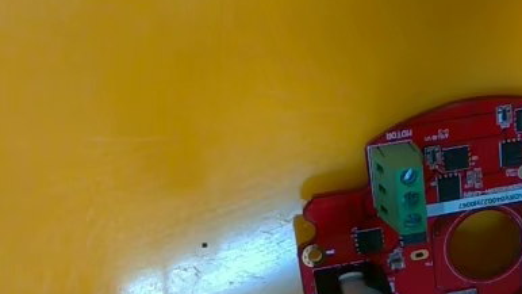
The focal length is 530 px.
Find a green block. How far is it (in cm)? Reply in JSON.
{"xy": [398, 179], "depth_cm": 11.1}
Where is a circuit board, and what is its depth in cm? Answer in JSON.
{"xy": [517, 159], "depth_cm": 12.8}
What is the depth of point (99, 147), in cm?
11.8
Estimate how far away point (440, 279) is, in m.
0.134
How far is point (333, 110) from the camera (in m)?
0.121
